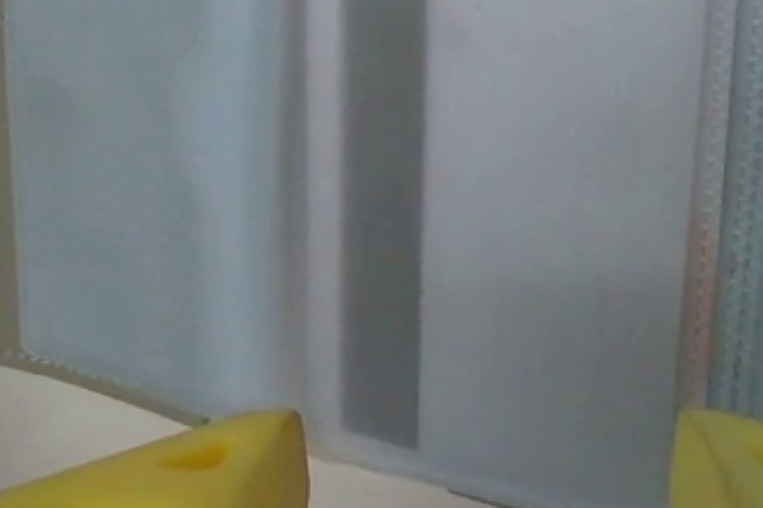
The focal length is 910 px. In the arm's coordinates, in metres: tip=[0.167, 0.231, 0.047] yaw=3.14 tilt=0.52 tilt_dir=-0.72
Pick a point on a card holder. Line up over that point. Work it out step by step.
Card holder: pixel (469, 118)
Spot straight below the gripper: (575, 362)
Gap right in the picture ~ -0.015 m
Gap up in the picture ~ 0.032 m
Picture right, in the arm's axes = (cos(yaw), sin(yaw)) = (cos(3.14), sin(3.14)) = (-1.000, 0.002)
Picture up, in the arm's axes = (-sin(yaw), cos(yaw)) = (-0.002, -1.000)
Move = gap right * picture right + gap up * picture up = -0.015 * (-1.000, 0.002) + 0.032 * (-0.002, -1.000) = (0.015, -0.032) m
Target = tip + move = (0.167, 0.231) + (0.015, -0.032) = (0.182, 0.199) m
Length of the move = sqrt(0.015**2 + (-0.032)**2) = 0.035 m
Lined up before the move (within 0.02 m)? 0.035 >= 0.02, so no
